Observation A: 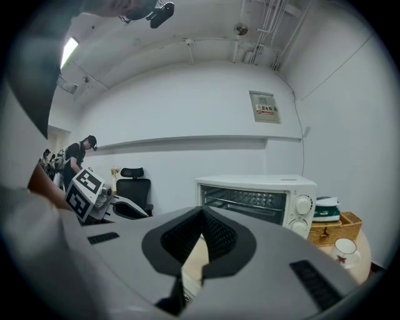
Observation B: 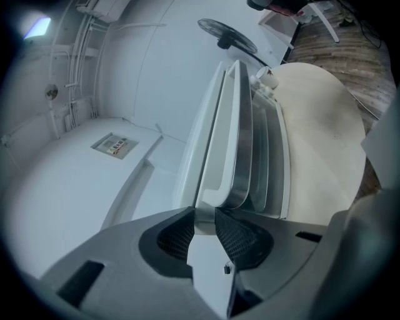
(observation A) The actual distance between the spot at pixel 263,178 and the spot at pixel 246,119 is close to 1.10 meters.
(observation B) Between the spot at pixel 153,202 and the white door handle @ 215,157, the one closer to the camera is the white door handle @ 215,157.
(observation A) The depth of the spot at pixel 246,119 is 1.16 meters.
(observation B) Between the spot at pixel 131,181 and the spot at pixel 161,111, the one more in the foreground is the spot at pixel 131,181.
